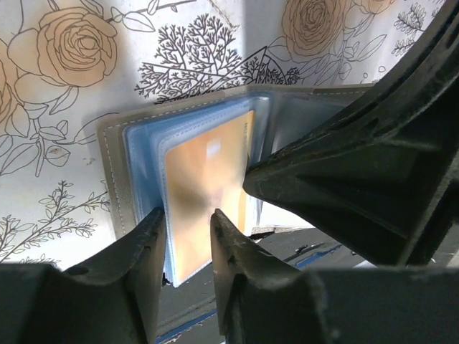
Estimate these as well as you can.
The approach depth from the fingertips to the grey card holder at (x=292, y=107) is about 1.6 inches.
With respect to the fingers, the grey card holder at (x=292, y=107) is located on the right.
